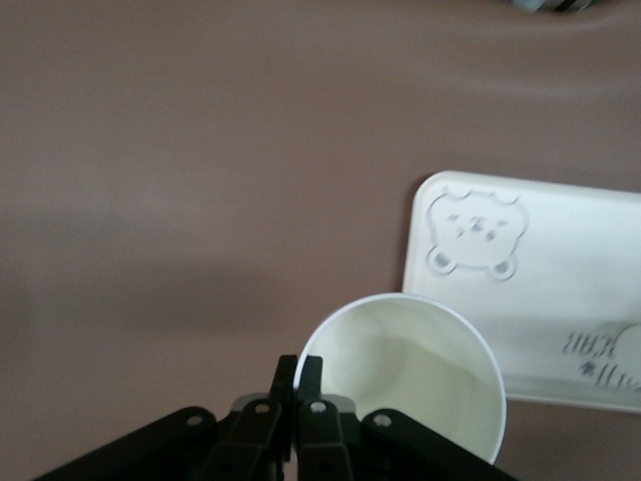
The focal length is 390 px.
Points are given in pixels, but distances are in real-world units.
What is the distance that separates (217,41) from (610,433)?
0.57 m

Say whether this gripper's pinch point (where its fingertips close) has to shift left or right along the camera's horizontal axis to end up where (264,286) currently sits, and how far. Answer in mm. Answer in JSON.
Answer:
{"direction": "left", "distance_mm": 50}

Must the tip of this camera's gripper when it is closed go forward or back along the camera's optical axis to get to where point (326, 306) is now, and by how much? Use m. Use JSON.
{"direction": "forward", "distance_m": 0.235}

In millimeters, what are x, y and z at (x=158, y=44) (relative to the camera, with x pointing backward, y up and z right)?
(-383, 199, -164)

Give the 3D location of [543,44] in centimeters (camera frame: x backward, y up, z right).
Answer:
(-38.5, 20.1, 22.0)

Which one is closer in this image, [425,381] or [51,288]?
[425,381]

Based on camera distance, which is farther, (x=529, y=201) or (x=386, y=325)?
(x=529, y=201)

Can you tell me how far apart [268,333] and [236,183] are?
0.511 feet

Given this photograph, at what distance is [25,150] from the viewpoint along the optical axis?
38.8 centimetres

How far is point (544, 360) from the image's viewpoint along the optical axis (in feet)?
1.32

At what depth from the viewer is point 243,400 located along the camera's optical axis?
127 millimetres

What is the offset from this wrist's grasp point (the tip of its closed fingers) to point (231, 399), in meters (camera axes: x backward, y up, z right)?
(-0.240, -0.099, -0.086)

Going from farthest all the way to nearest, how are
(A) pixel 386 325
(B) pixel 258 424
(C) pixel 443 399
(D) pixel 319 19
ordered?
1. (D) pixel 319 19
2. (A) pixel 386 325
3. (C) pixel 443 399
4. (B) pixel 258 424

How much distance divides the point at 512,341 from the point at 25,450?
522mm

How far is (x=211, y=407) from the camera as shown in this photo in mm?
404

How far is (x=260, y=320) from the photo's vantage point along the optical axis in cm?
39.9

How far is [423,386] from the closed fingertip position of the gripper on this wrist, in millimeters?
70

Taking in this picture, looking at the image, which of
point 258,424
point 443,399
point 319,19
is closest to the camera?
point 258,424

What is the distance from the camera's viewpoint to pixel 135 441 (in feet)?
0.34

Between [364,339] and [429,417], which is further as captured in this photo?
[364,339]

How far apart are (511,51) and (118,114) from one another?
399mm

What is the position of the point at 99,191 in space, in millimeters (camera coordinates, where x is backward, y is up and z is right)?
(-390, 54, -227)

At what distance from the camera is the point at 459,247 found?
39.3cm

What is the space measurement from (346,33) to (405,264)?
23.8 centimetres

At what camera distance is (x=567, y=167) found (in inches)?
15.47

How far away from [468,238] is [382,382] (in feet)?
0.75

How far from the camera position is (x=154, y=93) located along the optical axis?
38.5 cm
